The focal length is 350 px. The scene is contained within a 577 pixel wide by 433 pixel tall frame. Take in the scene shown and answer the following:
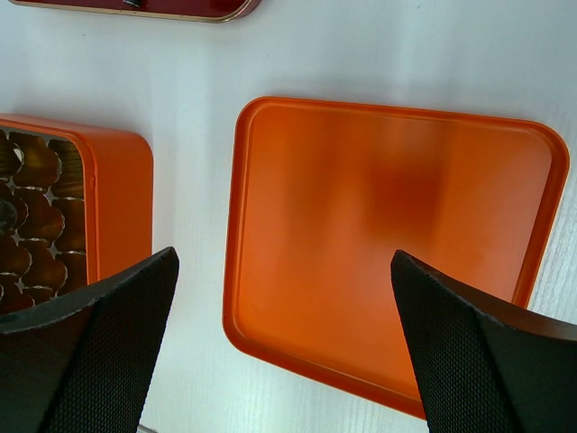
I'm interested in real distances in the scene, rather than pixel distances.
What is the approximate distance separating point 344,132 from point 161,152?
0.14m

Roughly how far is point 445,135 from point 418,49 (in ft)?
0.16

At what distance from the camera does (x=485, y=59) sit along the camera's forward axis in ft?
0.59

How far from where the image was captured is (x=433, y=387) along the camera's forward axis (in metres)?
0.11

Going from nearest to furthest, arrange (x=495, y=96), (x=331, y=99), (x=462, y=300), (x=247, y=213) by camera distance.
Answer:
(x=462, y=300), (x=495, y=96), (x=331, y=99), (x=247, y=213)

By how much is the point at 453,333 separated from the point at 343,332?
0.507 ft

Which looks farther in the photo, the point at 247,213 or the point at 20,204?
the point at 20,204

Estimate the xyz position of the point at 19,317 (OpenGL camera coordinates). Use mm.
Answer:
(-62, -23, -79)

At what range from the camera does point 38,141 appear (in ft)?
0.84

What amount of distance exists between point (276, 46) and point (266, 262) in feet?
0.47

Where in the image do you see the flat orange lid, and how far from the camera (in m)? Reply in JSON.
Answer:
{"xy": [388, 234], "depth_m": 0.216}

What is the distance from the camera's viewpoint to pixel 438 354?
0.10 meters

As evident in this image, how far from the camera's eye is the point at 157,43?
0.25 metres

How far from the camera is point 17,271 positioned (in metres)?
0.30

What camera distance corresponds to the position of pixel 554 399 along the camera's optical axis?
61mm

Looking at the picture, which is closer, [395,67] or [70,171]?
[395,67]

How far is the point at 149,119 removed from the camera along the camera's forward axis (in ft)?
0.88

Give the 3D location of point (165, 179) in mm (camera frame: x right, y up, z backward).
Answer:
(-97, 29, -275)
